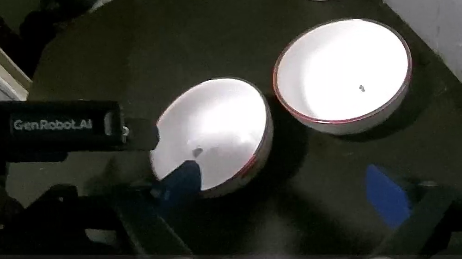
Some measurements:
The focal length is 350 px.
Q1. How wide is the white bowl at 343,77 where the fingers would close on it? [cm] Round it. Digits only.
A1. 9

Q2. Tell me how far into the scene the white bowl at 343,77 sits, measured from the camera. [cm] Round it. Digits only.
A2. 23

